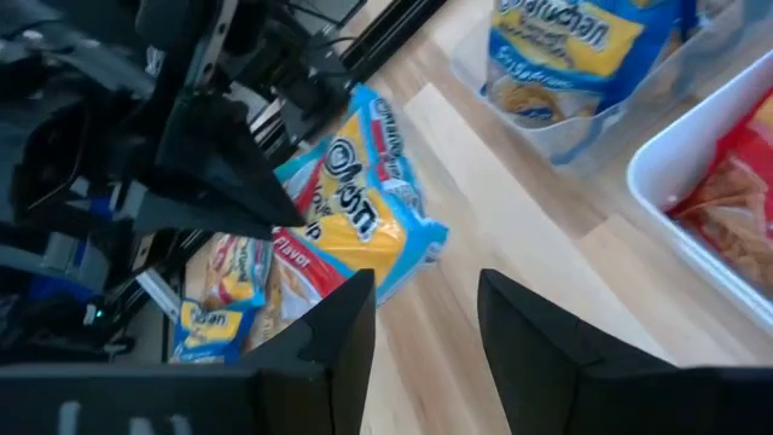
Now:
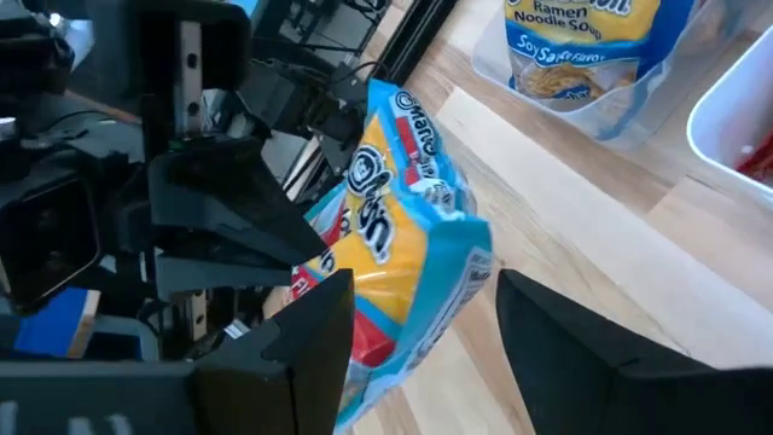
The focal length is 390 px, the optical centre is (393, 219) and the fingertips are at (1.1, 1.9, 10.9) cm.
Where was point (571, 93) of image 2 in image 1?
[536, 114]
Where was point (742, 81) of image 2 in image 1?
[678, 137]
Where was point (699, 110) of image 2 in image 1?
[641, 155]
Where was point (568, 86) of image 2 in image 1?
[534, 106]
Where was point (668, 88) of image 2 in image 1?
[620, 129]
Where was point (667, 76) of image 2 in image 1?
[621, 118]
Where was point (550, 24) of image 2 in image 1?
[530, 42]
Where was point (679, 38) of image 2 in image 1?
[639, 84]
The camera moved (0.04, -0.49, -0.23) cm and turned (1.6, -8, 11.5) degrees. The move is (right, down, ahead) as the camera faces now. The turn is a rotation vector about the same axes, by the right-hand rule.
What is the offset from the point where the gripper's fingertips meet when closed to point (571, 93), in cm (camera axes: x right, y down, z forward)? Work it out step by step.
In image 1: (536, 114)
Lens distortion: small
Corrected for the turn = (536, 114) rotated by (-1.6, 8, -11.5) degrees = (575, 86)
Disparity in y = 86 − 93 = -7 px, too small to triangulate
Estimated depth ≈ 29.0 cm
Right of the camera ≈ 13.4 cm
Down from the camera ≈ -9.4 cm
From the fingertips = (right, down, depth) − fingertips = (13.4, -9.4, 29.0) − (1.1, 1.9, 10.9) = (12.3, -11.3, 18.1) cm
Between the fingers? no
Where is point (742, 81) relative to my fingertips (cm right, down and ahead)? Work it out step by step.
In image 1: (678, 137)
Lens distortion: small
Corrected for the turn = (678, 137) rotated by (-1.6, 8, -11.5) degrees = (744, 72)
Disparity in y = 72 − 81 = -9 px, too small to triangulate
Estimated depth ≈ 19.2 cm
Right of the camera ≈ 17.4 cm
Down from the camera ≈ -6.9 cm
From the fingertips = (right, down, depth) − fingertips = (17.4, -6.9, 19.2) − (1.1, 1.9, 10.9) = (16.3, -8.8, 8.3) cm
Between the fingers? no
